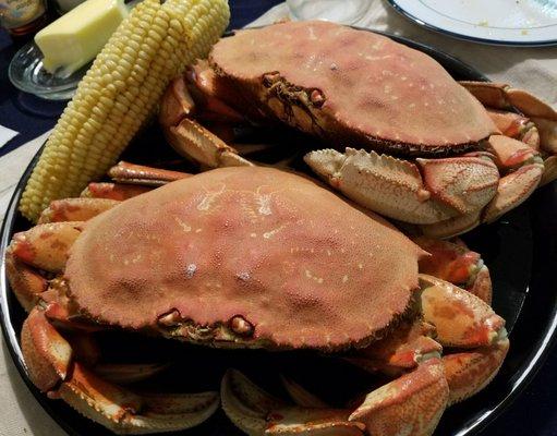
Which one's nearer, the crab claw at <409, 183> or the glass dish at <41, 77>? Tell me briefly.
The crab claw, I think.
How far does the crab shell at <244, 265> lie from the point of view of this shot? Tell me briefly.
Depth: 17.2 inches.
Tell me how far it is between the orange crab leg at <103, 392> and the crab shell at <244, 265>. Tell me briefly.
roughly 3.7 inches
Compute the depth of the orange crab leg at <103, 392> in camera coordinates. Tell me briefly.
It's about 17.7 inches away.
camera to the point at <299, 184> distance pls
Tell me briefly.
Its depth is about 18.8 inches.
